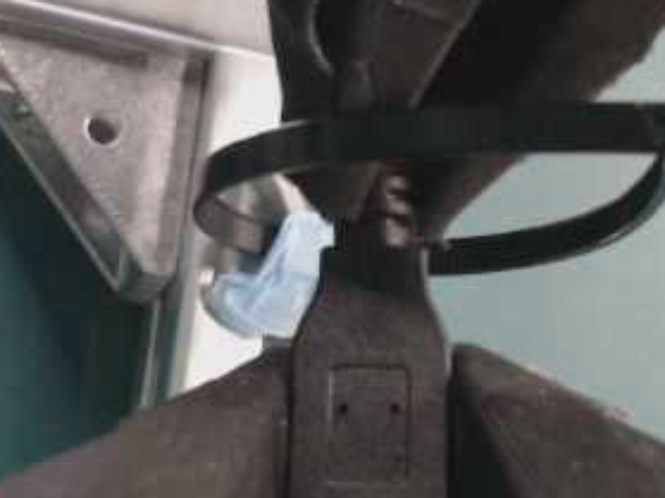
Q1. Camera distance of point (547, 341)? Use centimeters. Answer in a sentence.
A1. Point (547, 341) lies at roughly 23.3cm from the camera.

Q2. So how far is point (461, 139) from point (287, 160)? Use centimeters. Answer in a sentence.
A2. The real-world distance between point (461, 139) and point (287, 160) is approximately 1.7cm.

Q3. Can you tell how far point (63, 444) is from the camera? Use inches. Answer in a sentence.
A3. The distance from the camera to point (63, 444) is 8.1in.

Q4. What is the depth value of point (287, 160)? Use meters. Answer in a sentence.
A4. Measured from the camera, point (287, 160) is 0.137m away.

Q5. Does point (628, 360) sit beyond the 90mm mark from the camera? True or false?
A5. True

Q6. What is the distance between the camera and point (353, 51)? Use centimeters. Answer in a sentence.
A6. From where the picture was taken, point (353, 51) is about 13.5cm away.

